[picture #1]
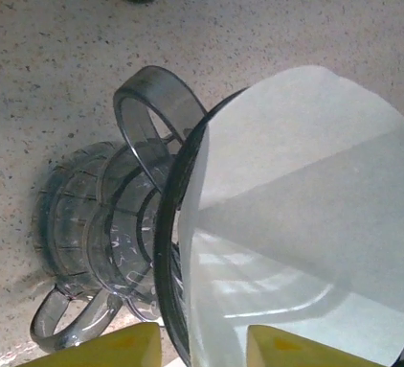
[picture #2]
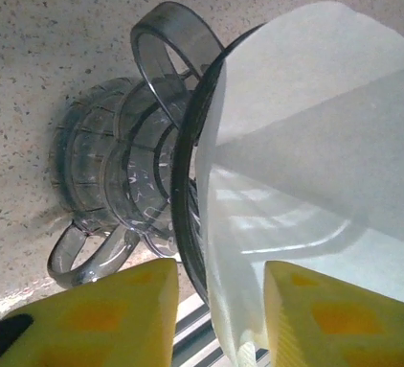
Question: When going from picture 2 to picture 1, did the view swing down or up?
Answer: up

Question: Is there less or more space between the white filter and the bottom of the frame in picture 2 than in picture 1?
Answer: more

